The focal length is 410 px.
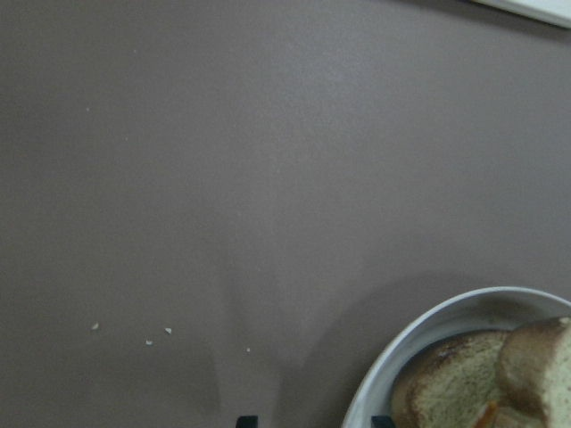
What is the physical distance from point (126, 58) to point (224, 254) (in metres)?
0.103

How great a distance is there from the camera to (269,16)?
22.4cm

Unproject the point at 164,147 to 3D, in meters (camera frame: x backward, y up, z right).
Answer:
(-0.189, 0.031, -0.055)

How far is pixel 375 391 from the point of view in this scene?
172mm

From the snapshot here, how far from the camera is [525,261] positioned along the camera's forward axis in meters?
0.231

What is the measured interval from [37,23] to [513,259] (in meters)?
0.266

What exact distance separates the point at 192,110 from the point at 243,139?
1.08 inches

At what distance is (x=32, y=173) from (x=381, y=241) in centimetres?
15.9

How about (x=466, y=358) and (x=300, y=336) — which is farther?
(x=300, y=336)

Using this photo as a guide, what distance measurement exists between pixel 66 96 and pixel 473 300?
19.9cm

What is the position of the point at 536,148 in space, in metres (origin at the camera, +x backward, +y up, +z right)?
(-0.256, 0.042, 0.155)

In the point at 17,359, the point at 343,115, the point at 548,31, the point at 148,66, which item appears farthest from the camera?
the point at 548,31

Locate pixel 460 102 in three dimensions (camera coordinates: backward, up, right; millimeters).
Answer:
(-247, 68, 104)

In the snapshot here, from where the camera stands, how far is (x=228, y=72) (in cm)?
20.8

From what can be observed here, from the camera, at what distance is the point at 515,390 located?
14.2 cm

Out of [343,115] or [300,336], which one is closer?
[300,336]

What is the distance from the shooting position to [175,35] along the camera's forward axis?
0.672 feet

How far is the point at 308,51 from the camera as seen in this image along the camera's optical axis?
225 mm

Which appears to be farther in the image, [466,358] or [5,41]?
[5,41]

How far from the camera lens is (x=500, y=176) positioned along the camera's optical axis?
0.793ft

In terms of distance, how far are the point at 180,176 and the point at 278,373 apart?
0.096 metres

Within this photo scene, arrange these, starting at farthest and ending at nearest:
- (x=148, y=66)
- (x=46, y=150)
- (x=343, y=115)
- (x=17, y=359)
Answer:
(x=343, y=115)
(x=148, y=66)
(x=46, y=150)
(x=17, y=359)

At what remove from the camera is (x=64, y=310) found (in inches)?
6.30
